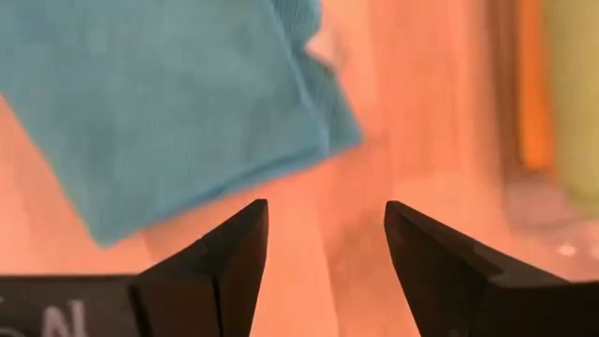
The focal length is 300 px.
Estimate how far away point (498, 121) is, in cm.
18.5
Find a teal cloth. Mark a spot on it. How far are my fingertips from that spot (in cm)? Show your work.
Where the fingertips would meet: pixel (330, 221), depth: about 10.9 cm
Teal cloth: pixel (175, 102), depth: about 14.9 cm
Forward = object depth - fingertip depth = 14.9 - 10.9 = 4.0 cm
Right of the fingertips: about -7.2 cm
Down from the fingertips: about -5.2 cm
Distance = sqrt(forward^2 + right^2 + down^2) = sqrt(4.0^2 + (-7.2)^2 + (-5.2)^2) = 9.7 cm
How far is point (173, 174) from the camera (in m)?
0.154
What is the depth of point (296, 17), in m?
0.154
